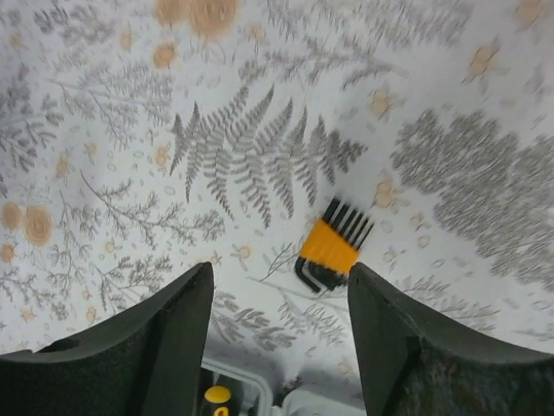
From the camera's viewpoint, the farther of the spot at (56, 27) and the spot at (393, 10) is the spot at (56, 27).
The range from the camera to the spot at (491, 171) is 24 cm.
Comparing the spot at (193, 307) with the spot at (150, 71), the nearer to the camera is the spot at (193, 307).
